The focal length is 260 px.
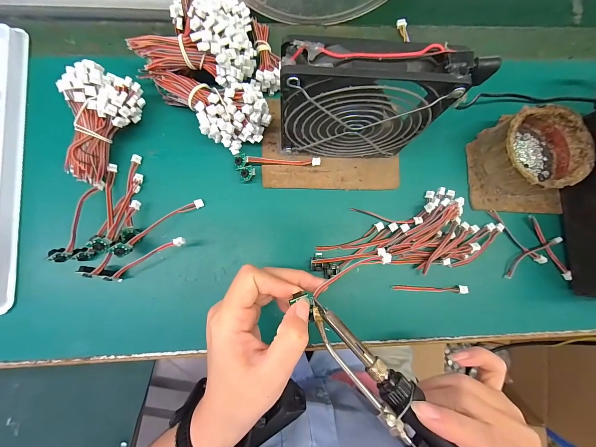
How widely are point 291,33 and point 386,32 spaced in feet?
0.36

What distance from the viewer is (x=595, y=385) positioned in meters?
0.68

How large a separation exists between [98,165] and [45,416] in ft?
1.85

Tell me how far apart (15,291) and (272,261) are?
243 mm

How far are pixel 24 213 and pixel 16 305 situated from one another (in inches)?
3.47

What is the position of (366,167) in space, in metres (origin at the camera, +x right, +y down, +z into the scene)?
(0.073, -0.060, 0.275)

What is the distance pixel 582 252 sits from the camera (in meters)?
0.26

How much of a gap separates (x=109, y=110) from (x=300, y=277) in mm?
222

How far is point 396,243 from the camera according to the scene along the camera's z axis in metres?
0.26

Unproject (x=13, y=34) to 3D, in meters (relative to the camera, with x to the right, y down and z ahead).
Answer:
(-0.292, -0.193, 0.265)

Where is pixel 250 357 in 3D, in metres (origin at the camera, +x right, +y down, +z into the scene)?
(-0.030, 0.085, 0.165)

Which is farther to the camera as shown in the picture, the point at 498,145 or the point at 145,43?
the point at 498,145

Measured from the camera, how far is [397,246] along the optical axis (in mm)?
261

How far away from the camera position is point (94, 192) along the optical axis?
25.4cm

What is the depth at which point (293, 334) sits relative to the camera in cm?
15.7

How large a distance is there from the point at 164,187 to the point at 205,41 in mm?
141

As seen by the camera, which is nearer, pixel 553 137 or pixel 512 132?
pixel 512 132

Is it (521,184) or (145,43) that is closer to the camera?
(145,43)

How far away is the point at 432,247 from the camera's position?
260 millimetres

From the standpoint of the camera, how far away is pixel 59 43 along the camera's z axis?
277 mm

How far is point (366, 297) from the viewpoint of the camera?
265 millimetres
